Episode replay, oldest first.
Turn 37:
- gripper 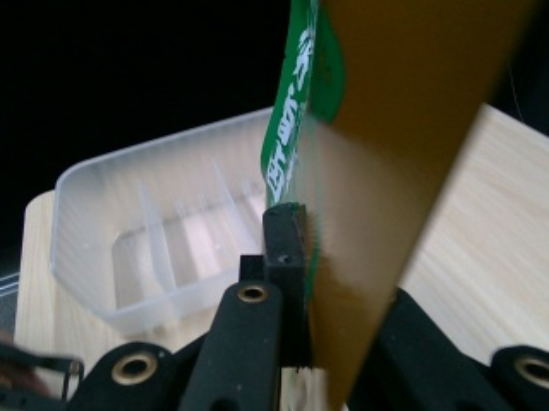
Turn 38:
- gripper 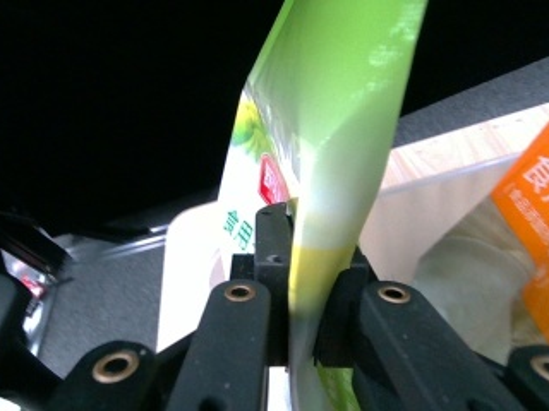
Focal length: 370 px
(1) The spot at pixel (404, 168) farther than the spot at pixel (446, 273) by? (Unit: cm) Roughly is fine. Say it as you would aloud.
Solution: Thirteen centimetres
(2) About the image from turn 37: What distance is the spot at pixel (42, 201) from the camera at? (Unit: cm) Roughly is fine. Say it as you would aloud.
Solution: Forty-four centimetres
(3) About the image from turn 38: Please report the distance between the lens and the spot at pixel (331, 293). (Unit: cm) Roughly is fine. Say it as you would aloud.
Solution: Eight centimetres
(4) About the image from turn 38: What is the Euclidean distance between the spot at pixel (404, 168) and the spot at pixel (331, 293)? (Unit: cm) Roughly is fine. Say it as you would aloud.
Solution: Twenty-five centimetres
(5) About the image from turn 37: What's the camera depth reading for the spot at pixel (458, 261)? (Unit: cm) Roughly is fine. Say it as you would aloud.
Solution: Thirty-four centimetres
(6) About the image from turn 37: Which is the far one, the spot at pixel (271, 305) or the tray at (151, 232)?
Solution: The tray at (151, 232)
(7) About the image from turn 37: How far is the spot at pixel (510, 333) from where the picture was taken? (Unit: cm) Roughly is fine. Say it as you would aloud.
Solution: Twenty-nine centimetres
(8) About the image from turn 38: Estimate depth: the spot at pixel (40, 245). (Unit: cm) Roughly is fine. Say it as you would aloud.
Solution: One hundred fifteen centimetres
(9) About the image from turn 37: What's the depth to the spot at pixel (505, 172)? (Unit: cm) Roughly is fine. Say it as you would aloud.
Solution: Forty-two centimetres
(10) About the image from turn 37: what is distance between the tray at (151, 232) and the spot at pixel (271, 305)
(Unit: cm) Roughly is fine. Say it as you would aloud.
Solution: Thirty-three centimetres
